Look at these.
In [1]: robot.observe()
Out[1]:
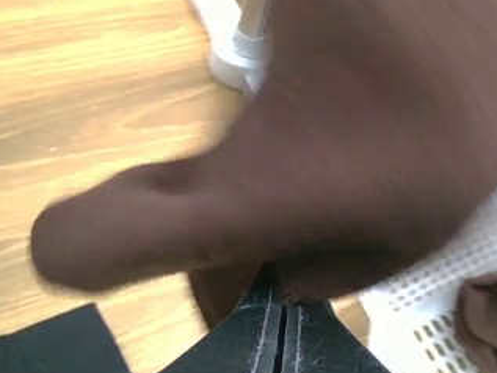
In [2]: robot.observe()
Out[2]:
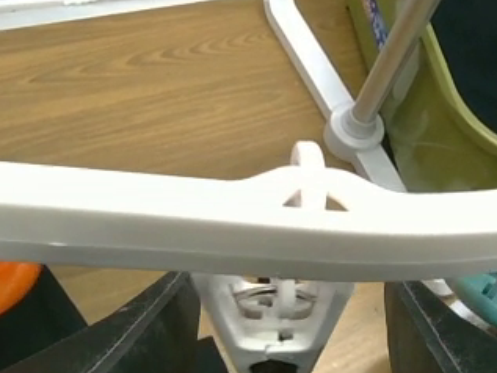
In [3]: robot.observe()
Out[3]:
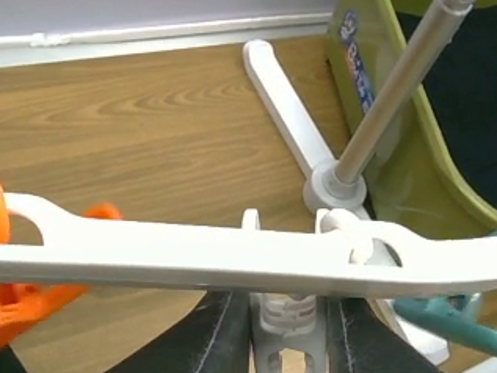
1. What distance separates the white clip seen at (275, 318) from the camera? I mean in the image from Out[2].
about 0.124 metres
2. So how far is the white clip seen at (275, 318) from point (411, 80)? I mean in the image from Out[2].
about 0.438 metres
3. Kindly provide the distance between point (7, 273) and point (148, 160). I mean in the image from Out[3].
about 0.478 metres
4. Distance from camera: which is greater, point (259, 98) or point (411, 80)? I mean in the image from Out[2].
point (259, 98)
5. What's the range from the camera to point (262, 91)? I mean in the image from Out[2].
about 0.639 metres
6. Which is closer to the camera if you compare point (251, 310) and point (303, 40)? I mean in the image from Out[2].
point (251, 310)
